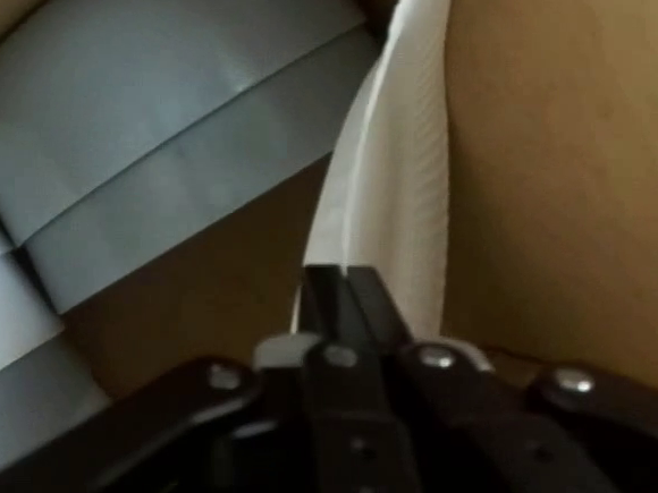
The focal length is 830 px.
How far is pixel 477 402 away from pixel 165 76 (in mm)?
187

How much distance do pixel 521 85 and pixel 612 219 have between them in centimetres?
5.3

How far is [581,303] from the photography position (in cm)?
34.5

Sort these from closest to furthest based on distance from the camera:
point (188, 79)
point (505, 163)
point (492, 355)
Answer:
1. point (188, 79)
2. point (505, 163)
3. point (492, 355)

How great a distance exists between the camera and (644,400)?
0.407 feet

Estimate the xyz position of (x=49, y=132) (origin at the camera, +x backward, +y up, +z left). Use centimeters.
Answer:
(-27.2, 3.9, 9.5)

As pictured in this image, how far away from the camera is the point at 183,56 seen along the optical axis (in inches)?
10.70

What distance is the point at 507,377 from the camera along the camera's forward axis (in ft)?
1.395

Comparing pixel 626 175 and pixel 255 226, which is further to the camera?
pixel 255 226

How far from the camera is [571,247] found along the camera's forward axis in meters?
0.327

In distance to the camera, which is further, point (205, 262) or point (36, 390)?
point (205, 262)

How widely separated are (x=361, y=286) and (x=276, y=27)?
155 mm

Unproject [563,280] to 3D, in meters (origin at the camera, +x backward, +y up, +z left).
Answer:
(-0.347, -0.013, -0.089)

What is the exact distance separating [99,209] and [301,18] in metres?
0.098

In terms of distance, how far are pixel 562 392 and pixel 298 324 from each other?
0.168 feet

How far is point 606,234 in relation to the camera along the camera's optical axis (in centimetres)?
30.1

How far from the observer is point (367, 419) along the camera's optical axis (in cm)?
10.5

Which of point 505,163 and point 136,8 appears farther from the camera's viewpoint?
point 505,163

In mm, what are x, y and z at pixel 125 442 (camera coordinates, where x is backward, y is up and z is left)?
(-101, -25, 25)

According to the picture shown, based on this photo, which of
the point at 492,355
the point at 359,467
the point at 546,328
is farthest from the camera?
the point at 492,355

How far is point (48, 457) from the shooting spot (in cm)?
9.7

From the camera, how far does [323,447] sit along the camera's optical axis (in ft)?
0.323

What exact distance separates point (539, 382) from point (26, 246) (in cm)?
23.2
